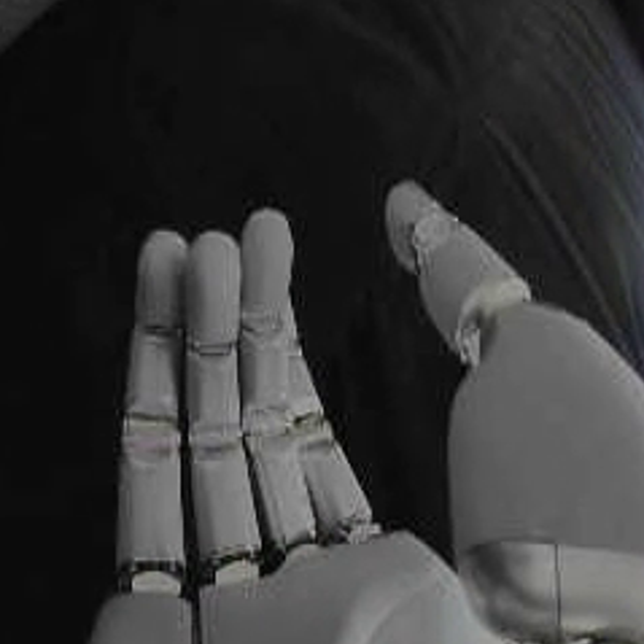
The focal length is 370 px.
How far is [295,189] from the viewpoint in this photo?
604mm

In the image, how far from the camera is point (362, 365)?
610 mm

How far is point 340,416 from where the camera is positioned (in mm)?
576

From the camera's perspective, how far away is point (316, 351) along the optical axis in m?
0.577

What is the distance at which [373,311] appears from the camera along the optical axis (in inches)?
24.99

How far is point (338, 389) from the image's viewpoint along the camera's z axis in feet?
1.914

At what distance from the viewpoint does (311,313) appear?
583 mm
